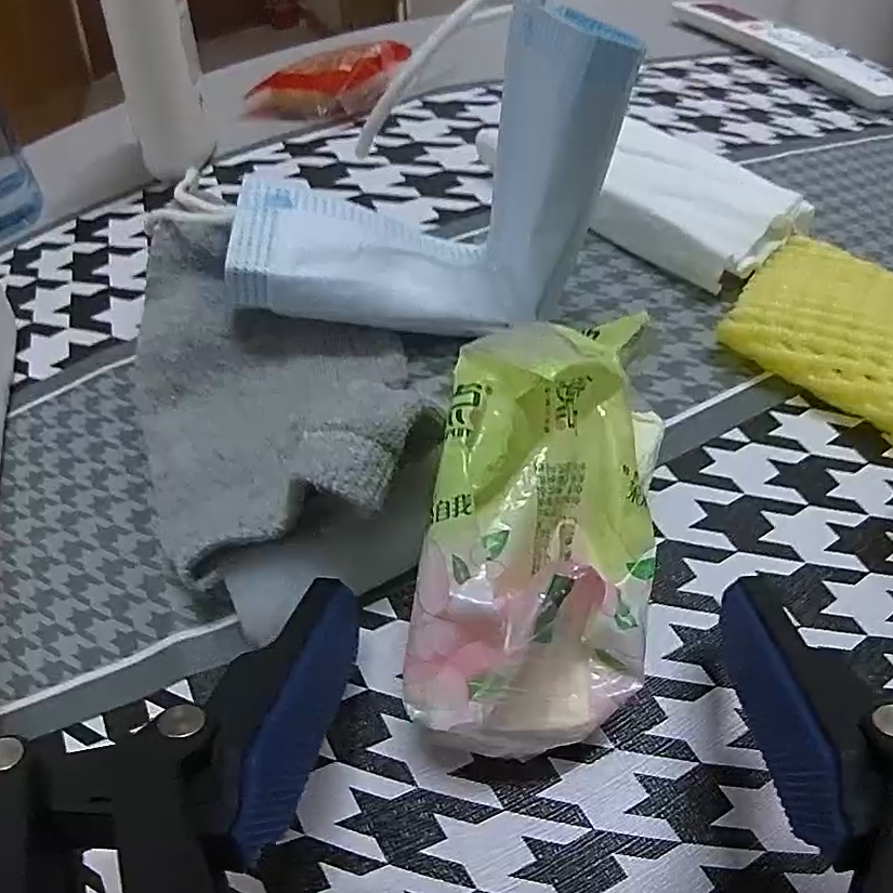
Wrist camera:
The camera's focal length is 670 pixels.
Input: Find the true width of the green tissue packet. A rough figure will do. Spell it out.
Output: Four centimetres.
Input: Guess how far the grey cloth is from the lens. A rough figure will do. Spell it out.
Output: Seventeen centimetres.
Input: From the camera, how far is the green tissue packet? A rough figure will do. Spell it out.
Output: Eleven centimetres.
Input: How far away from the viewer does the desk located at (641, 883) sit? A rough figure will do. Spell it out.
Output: Ten centimetres.
